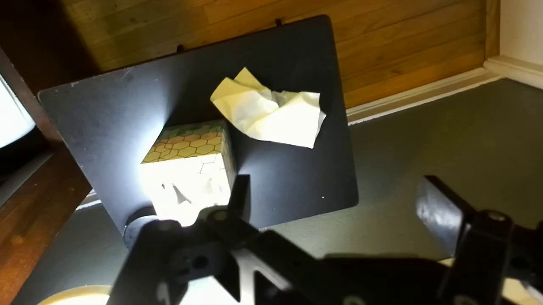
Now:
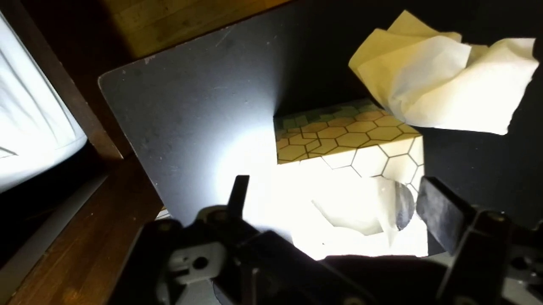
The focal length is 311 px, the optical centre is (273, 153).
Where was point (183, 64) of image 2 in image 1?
[99, 89]
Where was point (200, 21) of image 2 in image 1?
[147, 20]
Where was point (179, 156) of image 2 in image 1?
[98, 149]
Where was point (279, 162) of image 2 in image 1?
[142, 162]
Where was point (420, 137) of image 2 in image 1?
[219, 153]
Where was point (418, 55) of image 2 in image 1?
[244, 99]
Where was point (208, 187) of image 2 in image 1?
[120, 170]
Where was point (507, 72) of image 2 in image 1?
[303, 112]
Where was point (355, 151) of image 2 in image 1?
[183, 159]
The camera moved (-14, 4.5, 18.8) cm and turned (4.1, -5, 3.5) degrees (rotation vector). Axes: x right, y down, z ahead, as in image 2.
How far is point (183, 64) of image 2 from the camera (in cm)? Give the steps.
Match in image 1: (99, 89)
Lens distortion: small
Corrected for the turn = (99, 89) rotated by (-4.1, 5, -3.5) degrees = (132, 123)
Parallax in y = 123 - 64 = 59 px
Pixels from centre = 123 - 153 = -30 px
Depth = (focal length * move down - pixels from centre * move ahead) / parallax = (311 * 4.5 - (-30) * 18.8) / 59 = (1399.5 - (-564)) / 59 = 1963.5 / 59 = 33.3 cm
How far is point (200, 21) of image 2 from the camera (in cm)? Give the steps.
Match in image 1: (147, 20)
Lens distortion: small
Corrected for the turn = (147, 20) rotated by (-4.1, 5, -3.5) degrees = (174, 56)
Parallax in y = 56 - 21 = 35 px
Pixels from centre = 56 - 153 = -97 px
Depth = (focal length * move down - pixels from centre * move ahead) / parallax = (311 * 4.5 - (-97) * 18.8) / 35 = (1399.5 - (-1823.6)) / 35 = 3223.1 / 35 = 92.1 cm
